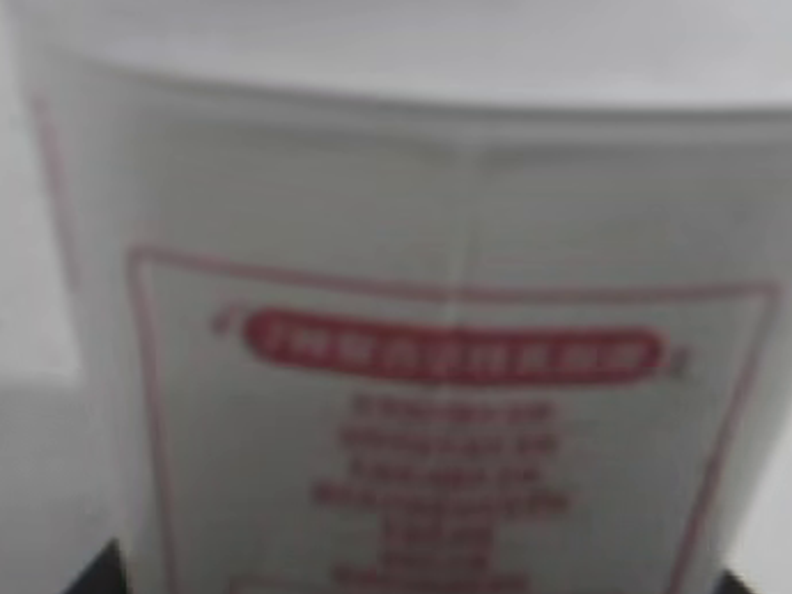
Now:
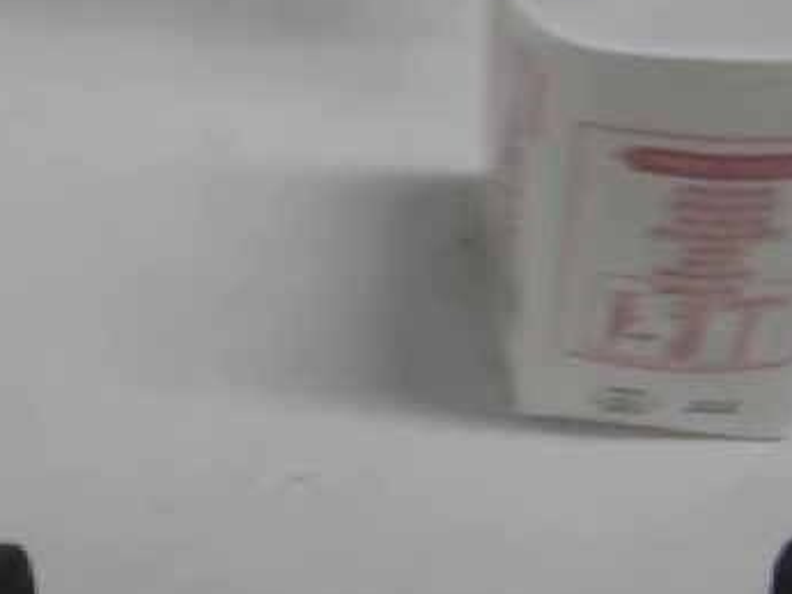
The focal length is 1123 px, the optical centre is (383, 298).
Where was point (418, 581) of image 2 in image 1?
out of view
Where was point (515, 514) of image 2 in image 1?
out of view
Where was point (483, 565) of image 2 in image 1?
out of view
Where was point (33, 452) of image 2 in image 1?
out of view
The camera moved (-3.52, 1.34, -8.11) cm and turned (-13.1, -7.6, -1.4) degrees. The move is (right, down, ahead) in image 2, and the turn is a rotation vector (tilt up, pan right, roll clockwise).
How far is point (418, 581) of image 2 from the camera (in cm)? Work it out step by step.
Match in image 1: out of view, so can't triangulate
Depth ≈ 19.6 cm
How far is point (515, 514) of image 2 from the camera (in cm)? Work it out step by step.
Match in image 1: out of view, so can't triangulate
Depth ≈ 20.3 cm
